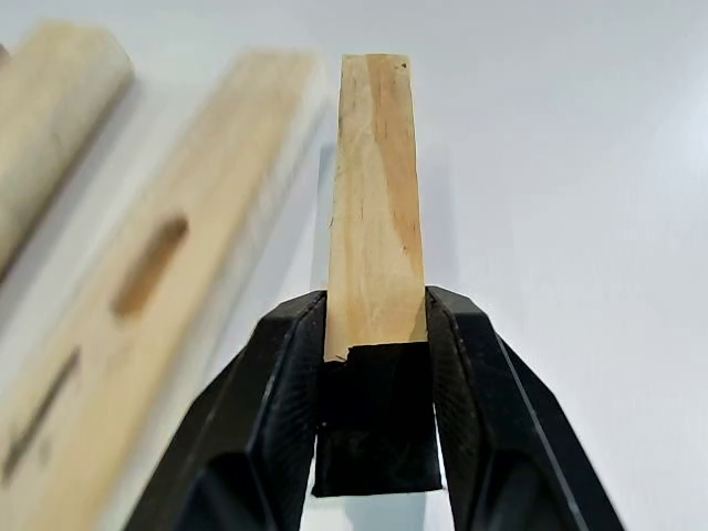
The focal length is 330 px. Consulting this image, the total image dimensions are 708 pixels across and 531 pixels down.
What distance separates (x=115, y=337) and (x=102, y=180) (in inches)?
4.25

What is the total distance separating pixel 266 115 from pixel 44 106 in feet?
0.338

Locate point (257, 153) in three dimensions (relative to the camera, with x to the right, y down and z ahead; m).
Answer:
(-0.044, -0.053, 0.137)

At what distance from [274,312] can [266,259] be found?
0.075m

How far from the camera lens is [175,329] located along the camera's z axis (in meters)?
0.103

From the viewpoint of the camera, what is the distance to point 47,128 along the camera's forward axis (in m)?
0.150

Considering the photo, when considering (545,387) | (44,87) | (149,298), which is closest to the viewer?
(545,387)

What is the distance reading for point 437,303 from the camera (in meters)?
0.084

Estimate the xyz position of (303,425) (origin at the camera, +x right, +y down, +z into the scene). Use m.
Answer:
(-0.013, 0.031, 0.072)

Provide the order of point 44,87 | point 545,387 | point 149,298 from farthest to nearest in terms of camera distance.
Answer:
point 44,87, point 149,298, point 545,387

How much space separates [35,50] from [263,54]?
0.115 m

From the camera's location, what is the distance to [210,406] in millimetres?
60

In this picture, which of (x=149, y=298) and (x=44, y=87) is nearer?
(x=149, y=298)

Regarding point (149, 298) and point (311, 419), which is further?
point (149, 298)

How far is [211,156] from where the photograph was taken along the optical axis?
0.136 m

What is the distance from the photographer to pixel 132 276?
111 mm

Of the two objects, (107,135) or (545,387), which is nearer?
(545,387)

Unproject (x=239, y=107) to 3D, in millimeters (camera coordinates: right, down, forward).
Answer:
(-56, -77, 148)

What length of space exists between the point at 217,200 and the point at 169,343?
5.5 cm

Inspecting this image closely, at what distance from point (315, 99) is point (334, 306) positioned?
11.8 cm

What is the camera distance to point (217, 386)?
63 mm

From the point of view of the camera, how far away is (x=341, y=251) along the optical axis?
107mm

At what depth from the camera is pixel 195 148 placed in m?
0.137
